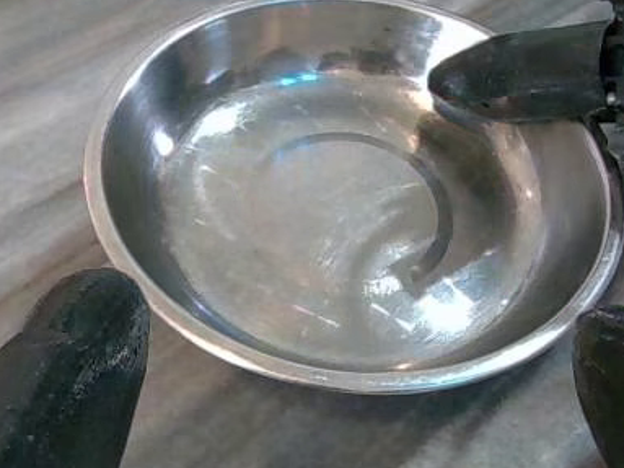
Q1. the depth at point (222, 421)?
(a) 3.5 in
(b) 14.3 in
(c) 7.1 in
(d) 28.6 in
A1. (c)

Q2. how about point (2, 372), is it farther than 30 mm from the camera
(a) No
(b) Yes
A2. (b)

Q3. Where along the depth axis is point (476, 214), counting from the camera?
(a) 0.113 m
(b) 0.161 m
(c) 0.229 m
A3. (c)

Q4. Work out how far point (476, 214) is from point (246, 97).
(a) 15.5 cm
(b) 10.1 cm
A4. (b)

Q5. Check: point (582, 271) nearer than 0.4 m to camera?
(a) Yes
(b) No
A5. (a)

